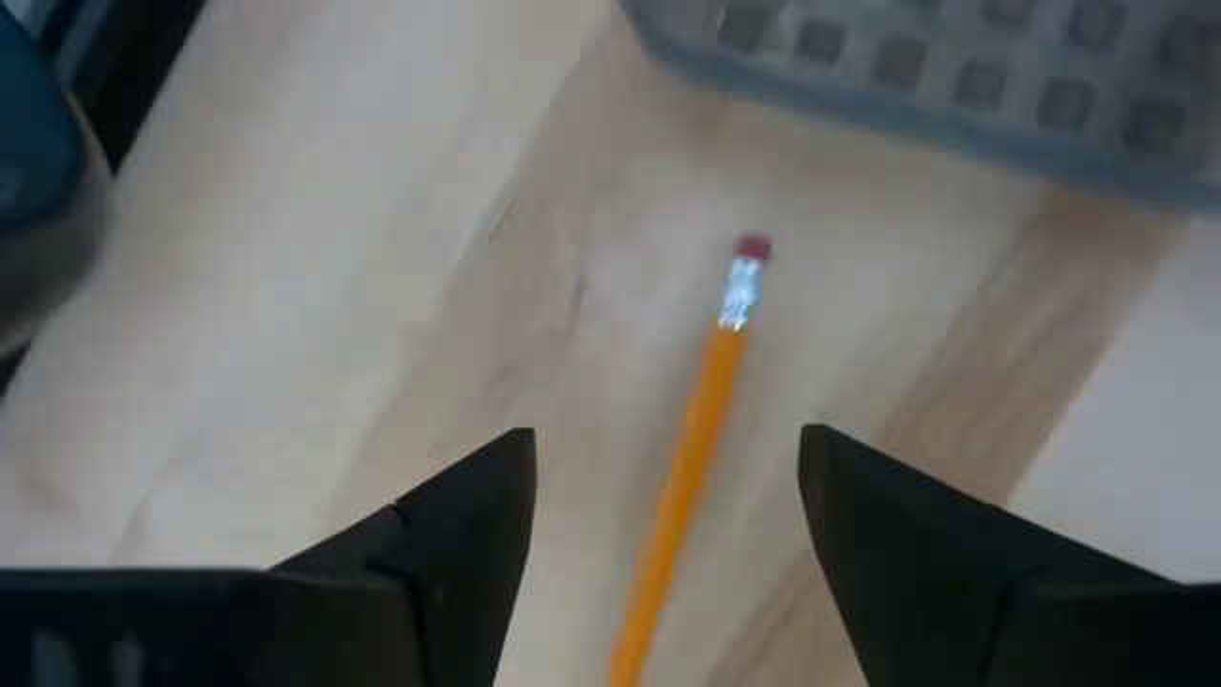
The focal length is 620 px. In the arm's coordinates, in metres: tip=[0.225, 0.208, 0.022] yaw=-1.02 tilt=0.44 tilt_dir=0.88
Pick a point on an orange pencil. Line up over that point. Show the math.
Orange pencil: at (710, 390)
Where the gripper would land: (681, 443)
Error right in the picture ≈ 0.006 m
Error up in the picture ≈ 0.012 m
Picture right, in the arm's axes = (cos(yaw), sin(yaw)) = (cos(-1.02), sin(-1.02)) = (0.523, -0.852)
Picture up, in the arm's axes = (-sin(yaw), cos(yaw)) = (0.852, 0.523)
Move = error right × picture right + error up × picture up = 0.006 × (0.523, -0.852) + 0.012 × (0.852, 0.523) = (0.013, 0.001) m
Goal = tip + move = (0.225, 0.208) + (0.013, 0.001) = (0.238, 0.209) m
Length of the move = √(0.013² + 0.001²) = 0.013 m
Lined up before the move (within 0.02 m)? 0.013 < 0.02, so yes
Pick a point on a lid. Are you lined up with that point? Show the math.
Lid: at (916, 69)
Where the gripper would land: (681, 443)
Error right in the picture ≈ 0.050 m
Error up in the picture ≈ 0.080 m
Picture right, in the arm's axes = (cos(yaw), sin(yaw)) = (cos(-1.02), sin(-1.02)) = (0.523, -0.852)
Picture up, in the arm's axes = (-sin(yaw), cos(yaw)) = (0.852, 0.523)
Move = error right × picture right + error up × picture up = 0.050 × (0.523, -0.852) + 0.080 × (0.852, 0.523) = (0.094, -0.001) m
Goal = tip + move = (0.225, 0.208) + (0.094, -0.001) = (0.319, 0.207) m
Length of the move = √(0.094² + (-0.001)²) = 0.094 m
Lined up (within 0.02 m)? 0.094 ≥ 0.02, so no
